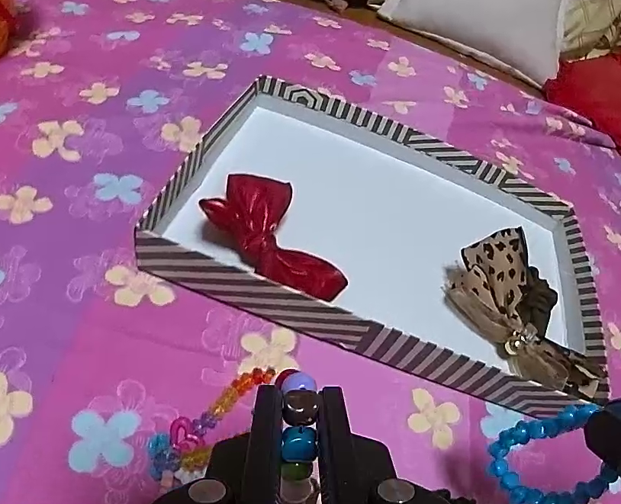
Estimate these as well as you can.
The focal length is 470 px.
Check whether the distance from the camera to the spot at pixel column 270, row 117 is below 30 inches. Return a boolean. true
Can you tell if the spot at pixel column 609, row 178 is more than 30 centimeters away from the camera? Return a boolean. true
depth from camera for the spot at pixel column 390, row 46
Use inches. 26.0 inches
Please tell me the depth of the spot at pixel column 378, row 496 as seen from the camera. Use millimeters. 69 millimeters
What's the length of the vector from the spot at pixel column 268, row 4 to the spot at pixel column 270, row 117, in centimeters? 36.6 centimeters
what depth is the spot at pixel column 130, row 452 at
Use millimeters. 209 millimeters
